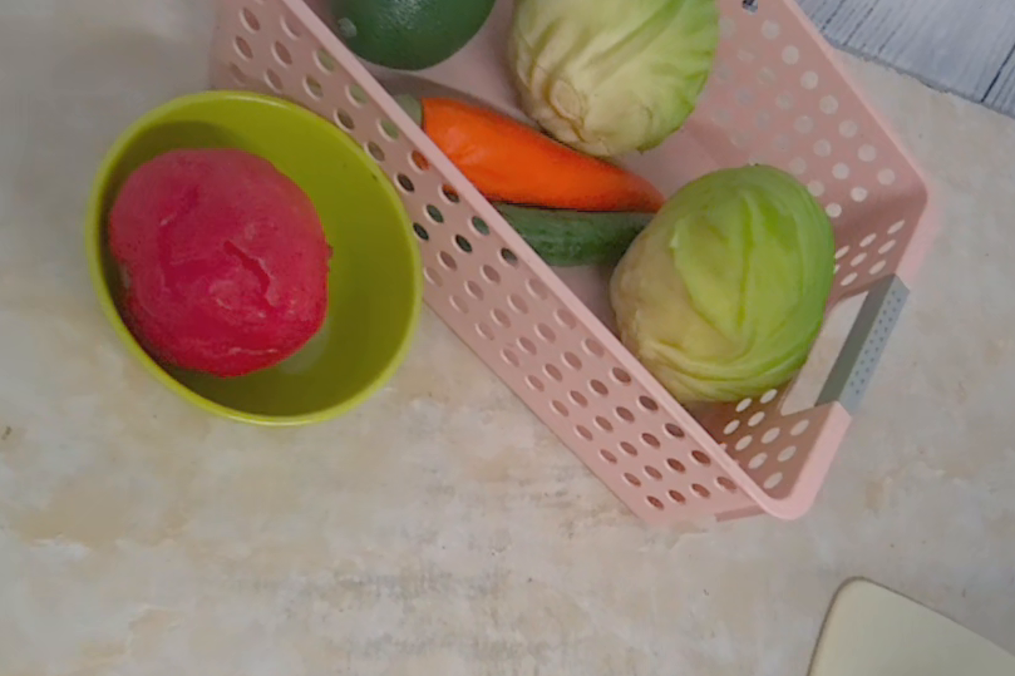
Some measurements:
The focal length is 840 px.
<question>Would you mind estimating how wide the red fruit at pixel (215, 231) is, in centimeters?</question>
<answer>6.3 centimeters.</answer>
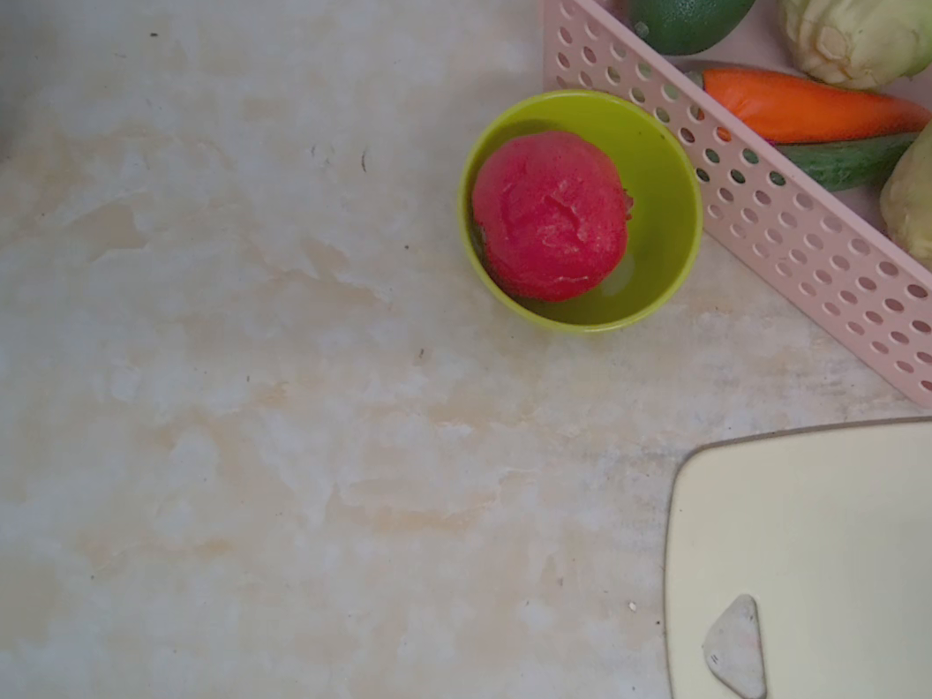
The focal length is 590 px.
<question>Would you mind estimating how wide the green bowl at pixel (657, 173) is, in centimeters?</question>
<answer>11.0 centimeters.</answer>
